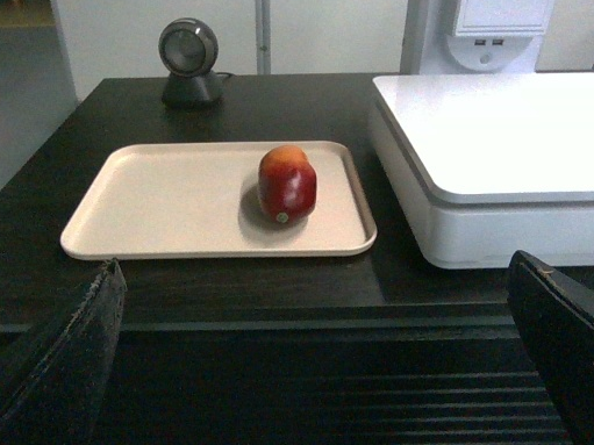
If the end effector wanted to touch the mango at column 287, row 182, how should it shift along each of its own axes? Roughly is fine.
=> Go 1 cm right, 16 cm down and 30 cm forward.
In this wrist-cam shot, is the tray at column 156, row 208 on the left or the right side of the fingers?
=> Going by the photo, left.
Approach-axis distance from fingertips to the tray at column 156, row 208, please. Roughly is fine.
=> That'd be 34 cm.
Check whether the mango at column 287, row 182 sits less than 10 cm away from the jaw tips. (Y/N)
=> N.
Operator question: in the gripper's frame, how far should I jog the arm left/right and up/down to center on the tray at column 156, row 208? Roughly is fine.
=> The sideways and vertical offset from the gripper's axis to the tray at column 156, row 208 is 13 cm left and 22 cm down.
